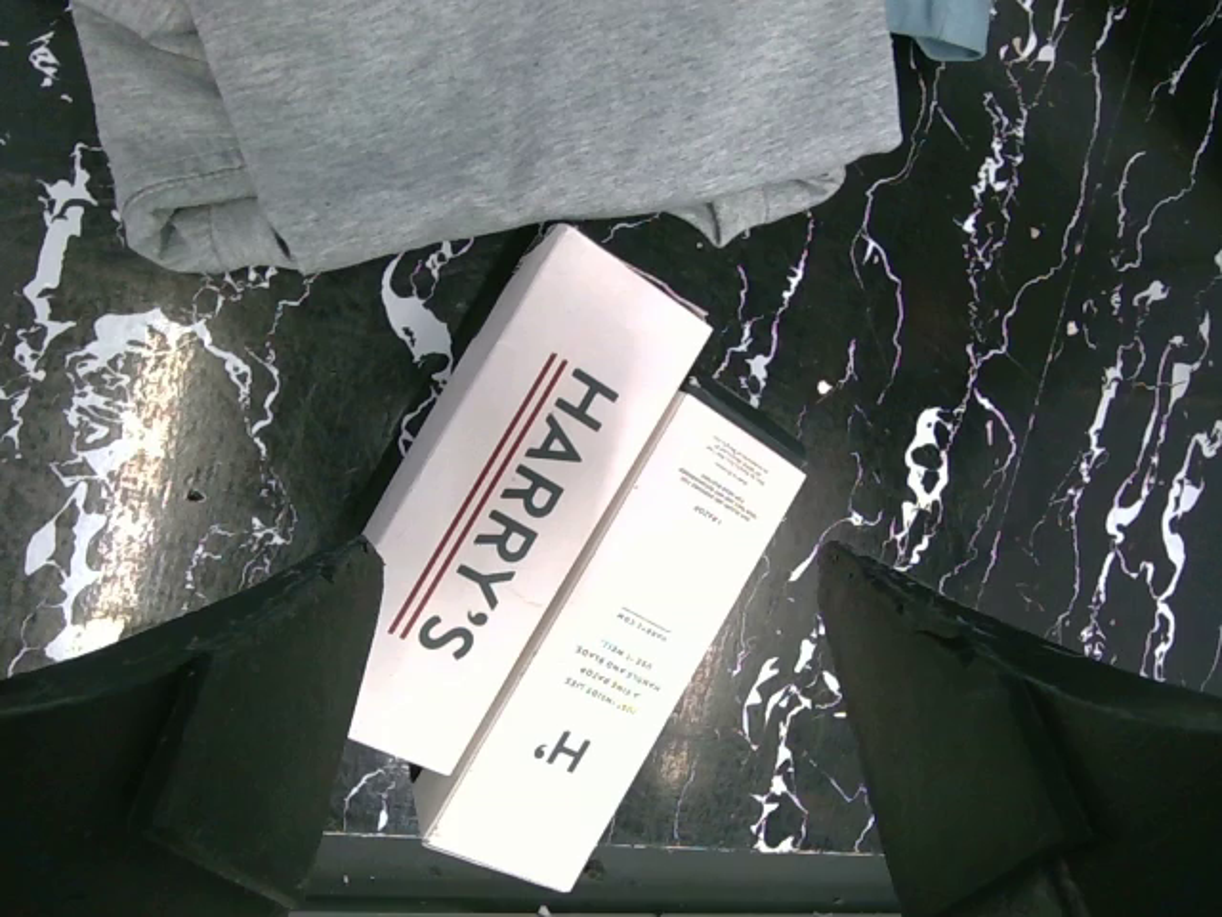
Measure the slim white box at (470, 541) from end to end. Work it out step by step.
True size ≈ 16.2 cm
Endpoints: (354, 738), (631, 269)
Apparent size = √((631 − 354)² + (738 − 269)²) = 545 px
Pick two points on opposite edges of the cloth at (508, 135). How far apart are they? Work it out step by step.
True size ≈ 24.2 cm
Endpoints: (102, 135), (900, 135)
Apparent size = 900 − 102 = 798 px
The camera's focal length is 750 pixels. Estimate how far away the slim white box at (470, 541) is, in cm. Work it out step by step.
Distance = focal length × true size / apparent size = 750 × 16.2 / 545 = 22.3 cm
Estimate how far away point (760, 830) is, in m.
0.31
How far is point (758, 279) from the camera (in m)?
0.28
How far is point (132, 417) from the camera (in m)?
0.22
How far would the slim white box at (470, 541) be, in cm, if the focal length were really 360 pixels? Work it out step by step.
Distance = focal length × true size / apparent size = 360 × 16.2 / 545 = 10.7 cm
